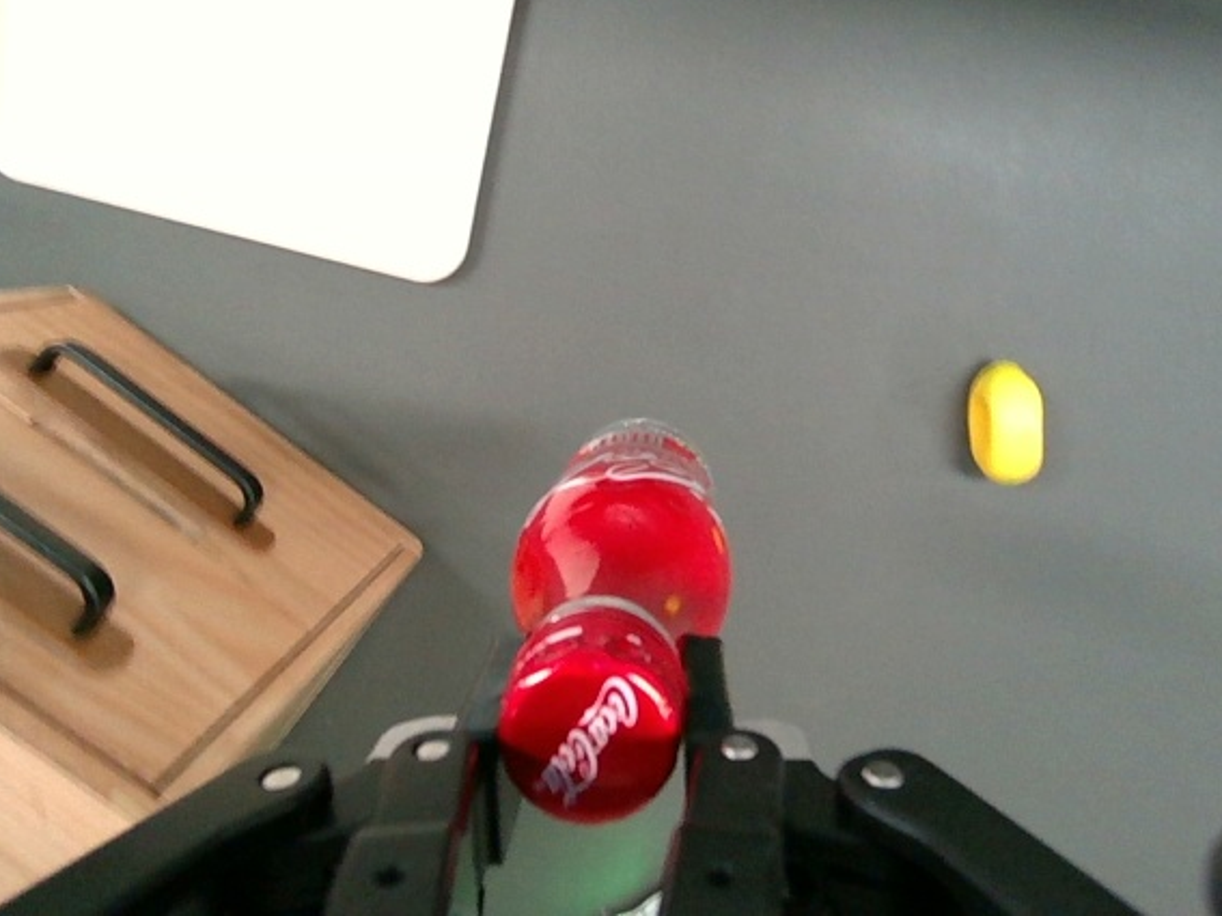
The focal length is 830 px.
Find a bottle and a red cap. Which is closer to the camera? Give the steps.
Bottle: pixel (621, 561), depth ≈ 17.2 cm
Red cap: pixel (591, 710), depth ≈ 12.0 cm
Depths: 12.0 < 17.2
Closer to the camera: red cap
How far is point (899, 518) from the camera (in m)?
0.641
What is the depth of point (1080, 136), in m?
0.572
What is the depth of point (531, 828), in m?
0.722
